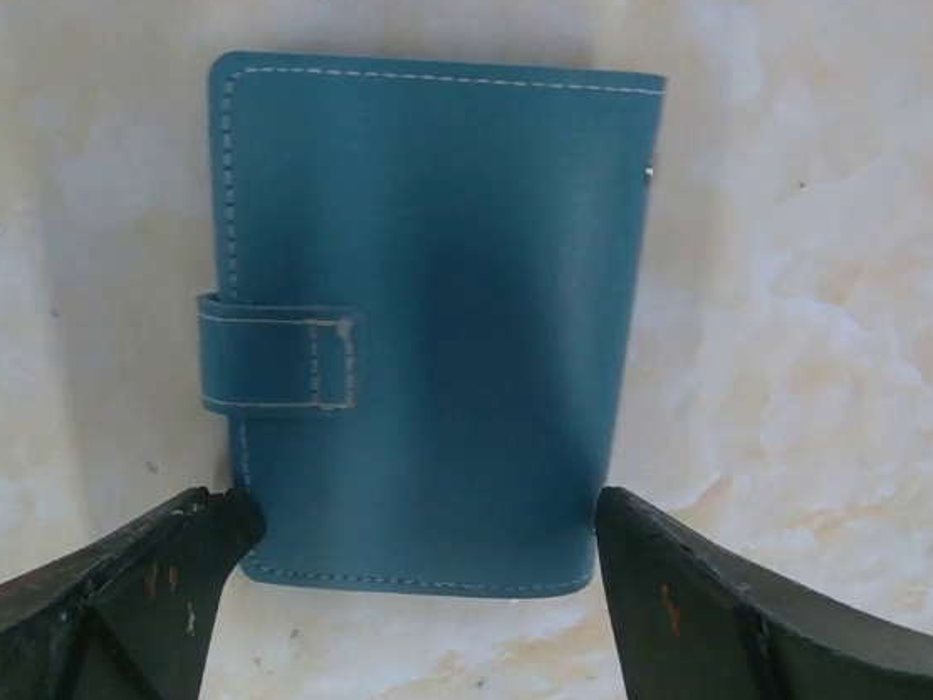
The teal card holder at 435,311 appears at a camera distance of 13 cm.
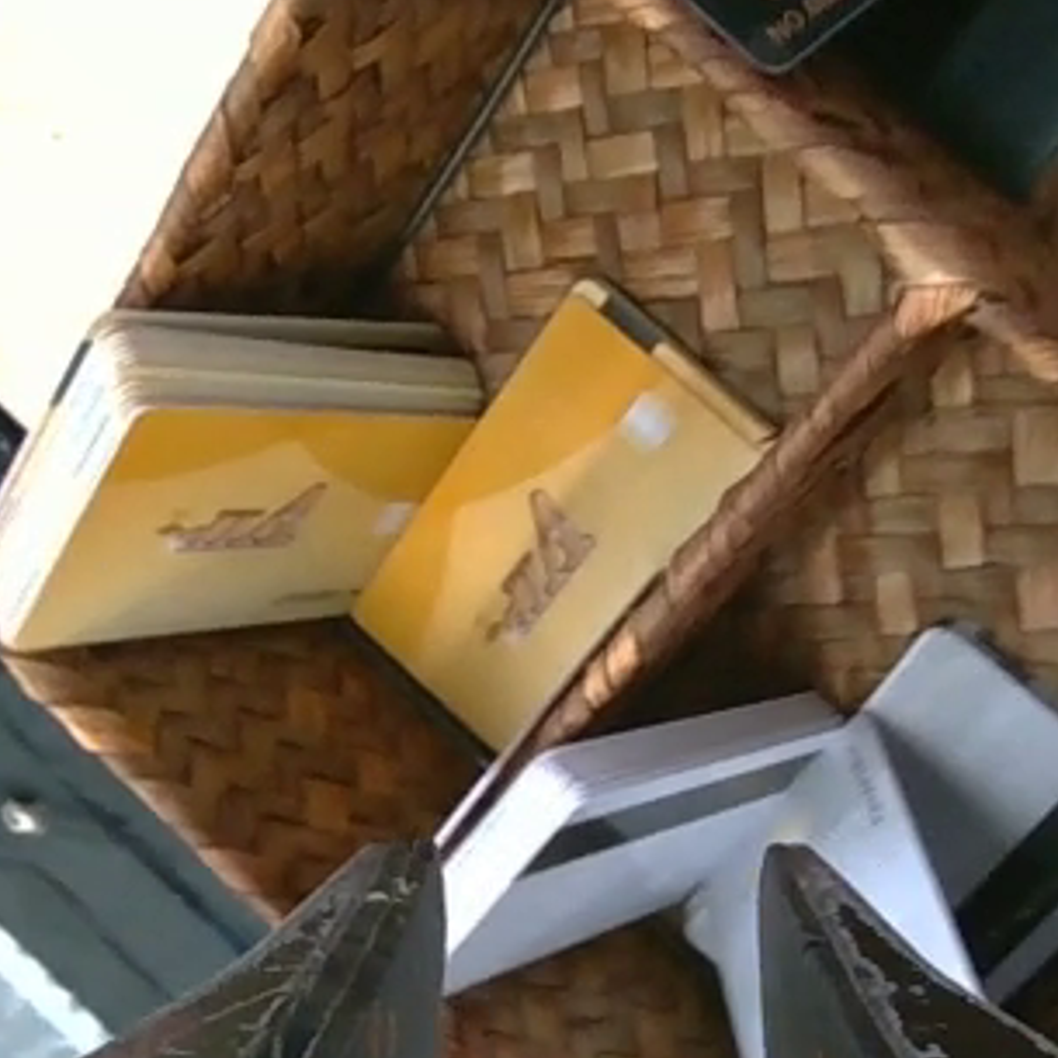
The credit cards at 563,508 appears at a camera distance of 29 cm.
